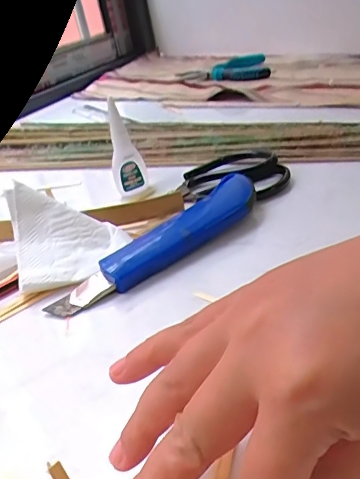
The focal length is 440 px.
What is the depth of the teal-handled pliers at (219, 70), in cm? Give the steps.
Edges: (176, 77), (269, 67)
Real size across the view ≈ 14.4 cm
Apparent size = √((269 − 176)² + (77 − 67)²) = 94 px
Depth = focal length × real size / apparent size = 440 × 14.4 / 94 = 67.4 cm
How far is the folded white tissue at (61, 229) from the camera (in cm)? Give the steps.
Edges: (13, 238), (131, 238)
Real size across the view ≈ 8.4 cm
Apparent size = 131 − 13 = 118 px
Depth = focal length × real size / apparent size = 440 × 8.4 / 118 = 31.3 cm
